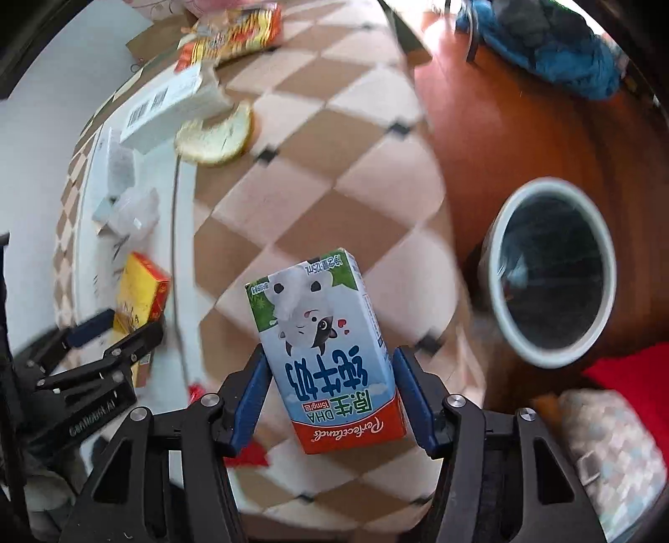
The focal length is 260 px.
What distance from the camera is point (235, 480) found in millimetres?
150

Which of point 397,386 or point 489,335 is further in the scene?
point 489,335

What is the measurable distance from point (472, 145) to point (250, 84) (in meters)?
0.576

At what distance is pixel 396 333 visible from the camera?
0.123m

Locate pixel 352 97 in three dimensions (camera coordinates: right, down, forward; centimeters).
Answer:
(1.2, -11.4, 12.7)

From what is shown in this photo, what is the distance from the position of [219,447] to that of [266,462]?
110 millimetres

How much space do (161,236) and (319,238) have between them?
12.5 cm

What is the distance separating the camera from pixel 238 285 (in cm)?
14.3

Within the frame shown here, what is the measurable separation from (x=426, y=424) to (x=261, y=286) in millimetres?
81

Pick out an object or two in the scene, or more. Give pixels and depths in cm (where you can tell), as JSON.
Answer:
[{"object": "red wrapper", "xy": [250, 455], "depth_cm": 13.7}, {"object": "yellow pack", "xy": [139, 292], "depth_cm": 15.0}, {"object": "snack bag", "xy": [234, 37]}, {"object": "white trash bin", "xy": [551, 272], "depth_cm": 37.4}, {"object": "orange peel", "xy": [215, 138], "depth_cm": 14.5}, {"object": "clear wrapper", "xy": [136, 208]}]

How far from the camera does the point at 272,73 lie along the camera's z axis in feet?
0.460

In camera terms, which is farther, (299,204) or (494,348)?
(494,348)

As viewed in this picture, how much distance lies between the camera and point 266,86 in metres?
0.141

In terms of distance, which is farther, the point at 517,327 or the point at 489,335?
the point at 489,335

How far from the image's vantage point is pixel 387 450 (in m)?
0.124

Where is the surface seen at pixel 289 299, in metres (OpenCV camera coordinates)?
(-0.017, 0.006, 0.101)

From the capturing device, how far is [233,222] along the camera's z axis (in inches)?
5.68

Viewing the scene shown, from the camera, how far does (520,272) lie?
1.549 feet
